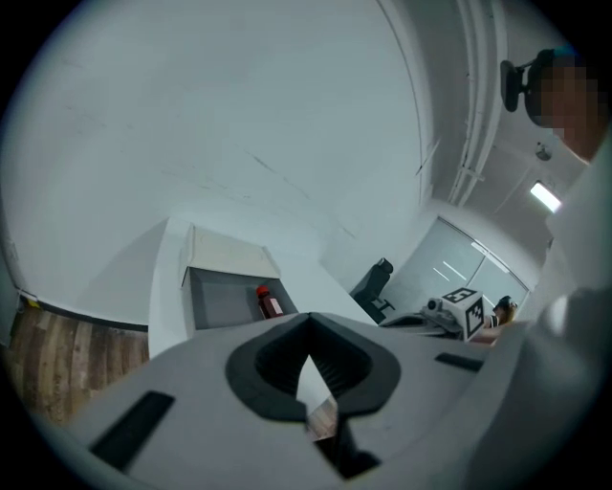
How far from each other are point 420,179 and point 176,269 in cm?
190.9

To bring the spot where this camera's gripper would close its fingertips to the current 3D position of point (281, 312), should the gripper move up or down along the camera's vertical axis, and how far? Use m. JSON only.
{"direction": "down", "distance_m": 0.100}

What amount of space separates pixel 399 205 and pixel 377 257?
2.721 ft

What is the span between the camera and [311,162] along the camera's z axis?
0.52 metres

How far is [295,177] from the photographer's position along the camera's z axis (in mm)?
526

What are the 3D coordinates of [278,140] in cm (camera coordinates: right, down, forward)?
(-9.3, -33.8, 40.3)

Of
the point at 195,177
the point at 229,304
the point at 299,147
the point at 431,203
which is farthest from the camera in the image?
the point at 431,203

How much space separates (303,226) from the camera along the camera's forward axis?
2.346 ft

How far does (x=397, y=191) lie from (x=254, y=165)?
3.790 feet

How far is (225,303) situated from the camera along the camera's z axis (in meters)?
0.26

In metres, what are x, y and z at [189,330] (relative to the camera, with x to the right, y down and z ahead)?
(-0.168, 0.123, 0.153)

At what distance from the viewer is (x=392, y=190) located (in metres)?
1.01

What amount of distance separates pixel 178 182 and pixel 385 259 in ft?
7.83

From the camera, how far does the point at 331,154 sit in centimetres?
54.2

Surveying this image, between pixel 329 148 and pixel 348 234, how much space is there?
0.64 meters

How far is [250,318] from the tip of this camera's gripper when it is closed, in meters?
0.24

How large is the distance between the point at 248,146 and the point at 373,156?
25.42 inches

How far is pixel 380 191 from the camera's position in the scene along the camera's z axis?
92.4 centimetres

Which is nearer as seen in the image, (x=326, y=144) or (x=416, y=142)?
(x=326, y=144)

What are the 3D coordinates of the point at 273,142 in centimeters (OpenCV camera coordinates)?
(-11.0, -32.7, 39.7)

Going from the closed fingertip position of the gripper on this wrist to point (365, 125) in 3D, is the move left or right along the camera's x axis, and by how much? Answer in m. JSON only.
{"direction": "right", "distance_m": 0.260}

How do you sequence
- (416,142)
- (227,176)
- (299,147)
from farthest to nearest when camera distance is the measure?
1. (416,142)
2. (299,147)
3. (227,176)

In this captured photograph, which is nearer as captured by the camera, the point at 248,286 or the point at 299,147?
the point at 248,286

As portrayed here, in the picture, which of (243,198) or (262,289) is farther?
(243,198)

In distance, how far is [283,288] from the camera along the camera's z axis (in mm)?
362

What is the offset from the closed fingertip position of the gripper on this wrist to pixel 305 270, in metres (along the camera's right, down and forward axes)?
(-0.019, 0.081, 0.629)

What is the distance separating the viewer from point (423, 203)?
1.75m
